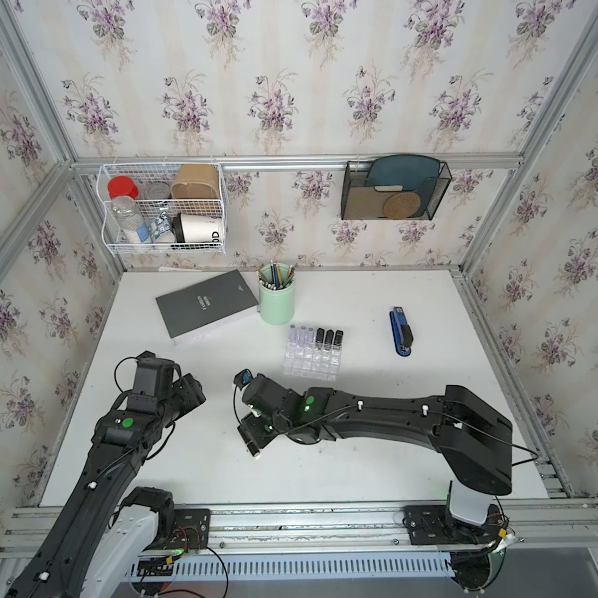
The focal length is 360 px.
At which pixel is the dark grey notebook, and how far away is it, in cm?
(183, 310), 107.3 cm
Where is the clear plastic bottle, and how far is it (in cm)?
(127, 212), 85.8 cm
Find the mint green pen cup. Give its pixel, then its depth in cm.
(276, 285), 95.0 cm
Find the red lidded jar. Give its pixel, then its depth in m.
(119, 186), 0.933 m
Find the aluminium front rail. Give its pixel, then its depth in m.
(359, 526), 0.761 m
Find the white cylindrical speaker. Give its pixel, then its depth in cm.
(187, 228), 94.8 cm
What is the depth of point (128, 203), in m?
0.875
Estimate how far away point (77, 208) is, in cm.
102.4
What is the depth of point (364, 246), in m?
1.218
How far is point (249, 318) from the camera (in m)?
1.088
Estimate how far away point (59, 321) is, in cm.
94.4
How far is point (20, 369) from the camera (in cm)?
80.5
